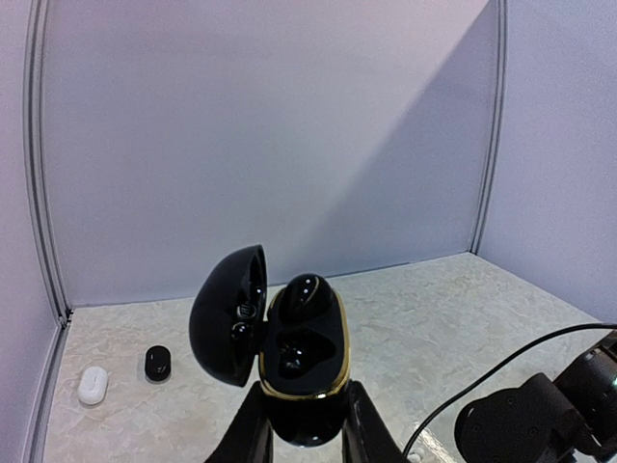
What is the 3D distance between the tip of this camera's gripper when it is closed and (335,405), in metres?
0.022

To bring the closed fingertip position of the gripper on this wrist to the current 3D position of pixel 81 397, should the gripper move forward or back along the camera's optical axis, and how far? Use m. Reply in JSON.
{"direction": "forward", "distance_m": 0.237}

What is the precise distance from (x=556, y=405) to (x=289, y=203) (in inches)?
24.20

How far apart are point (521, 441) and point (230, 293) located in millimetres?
182

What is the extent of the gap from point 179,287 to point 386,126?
0.591 m

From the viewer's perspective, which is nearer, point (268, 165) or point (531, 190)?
point (268, 165)

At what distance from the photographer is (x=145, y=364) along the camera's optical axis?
1.362 feet

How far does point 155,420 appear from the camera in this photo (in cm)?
34.1

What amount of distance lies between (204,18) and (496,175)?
948mm

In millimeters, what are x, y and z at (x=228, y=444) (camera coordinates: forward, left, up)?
(62, 17, -49)

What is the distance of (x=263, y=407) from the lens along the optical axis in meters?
0.079

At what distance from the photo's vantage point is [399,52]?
69.2 cm

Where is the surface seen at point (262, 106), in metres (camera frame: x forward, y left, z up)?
(0.609, 0.084, 0.235)

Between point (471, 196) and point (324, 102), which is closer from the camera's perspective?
point (324, 102)

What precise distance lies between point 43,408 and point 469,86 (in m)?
1.191

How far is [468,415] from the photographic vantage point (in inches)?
6.80

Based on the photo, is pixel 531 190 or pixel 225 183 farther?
pixel 531 190

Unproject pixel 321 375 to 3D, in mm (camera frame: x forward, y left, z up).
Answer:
(75, -4, -36)

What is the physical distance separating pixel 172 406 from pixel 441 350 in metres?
0.443

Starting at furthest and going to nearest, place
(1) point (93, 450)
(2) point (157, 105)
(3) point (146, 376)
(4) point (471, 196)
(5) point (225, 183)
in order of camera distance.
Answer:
(4) point (471, 196) → (5) point (225, 183) → (2) point (157, 105) → (3) point (146, 376) → (1) point (93, 450)

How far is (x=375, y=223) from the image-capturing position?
81.4 centimetres

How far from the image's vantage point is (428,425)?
36.2 cm

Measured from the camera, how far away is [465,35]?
759mm

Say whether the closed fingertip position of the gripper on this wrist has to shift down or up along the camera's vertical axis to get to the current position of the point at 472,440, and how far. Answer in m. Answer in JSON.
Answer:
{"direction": "down", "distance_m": 0.077}

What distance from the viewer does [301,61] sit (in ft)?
1.997

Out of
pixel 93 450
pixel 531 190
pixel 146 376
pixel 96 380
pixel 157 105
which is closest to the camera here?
pixel 93 450

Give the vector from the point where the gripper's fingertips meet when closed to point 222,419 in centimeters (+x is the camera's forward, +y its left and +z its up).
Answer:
(27.0, 10.7, -19.2)
